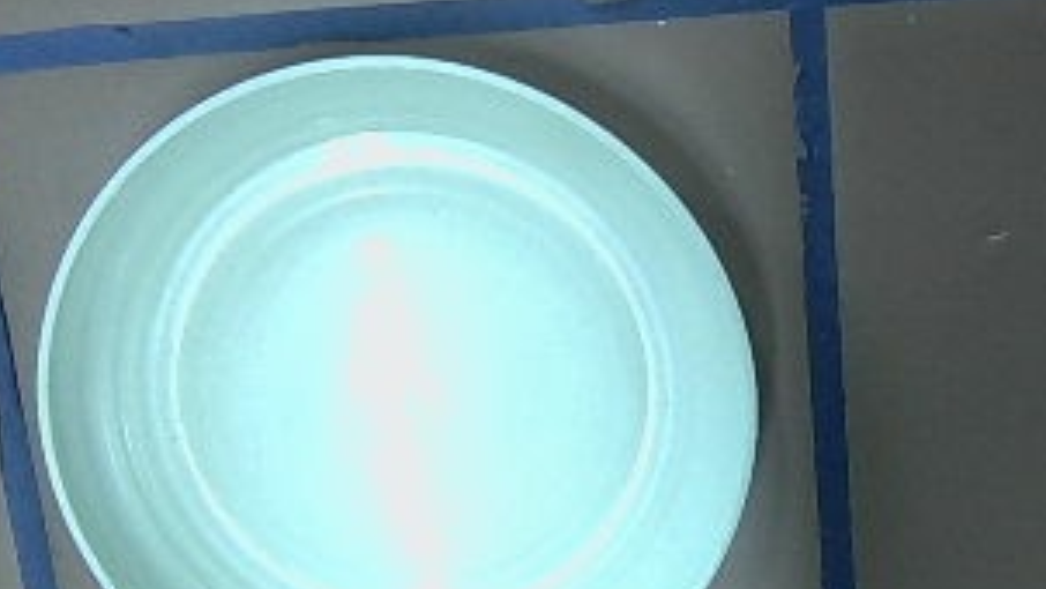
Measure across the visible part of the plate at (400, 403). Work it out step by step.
True size: about 19.6 cm
Edge pixels: (51, 306), (743, 492)
Size in the image = sqrt((743 - 51)^2 + (492 - 306)^2) = 717 px
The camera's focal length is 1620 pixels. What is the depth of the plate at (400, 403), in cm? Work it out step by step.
Depth = focal length * true size / size in the image = 1620 * 19.6 / 717 = 44.3 cm
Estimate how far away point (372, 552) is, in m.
0.476
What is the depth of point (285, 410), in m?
0.465
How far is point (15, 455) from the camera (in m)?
0.474
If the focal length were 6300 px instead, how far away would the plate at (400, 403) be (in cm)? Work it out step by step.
Depth = focal length * true size / size in the image = 6300 * 19.6 / 717 = 172.2 cm
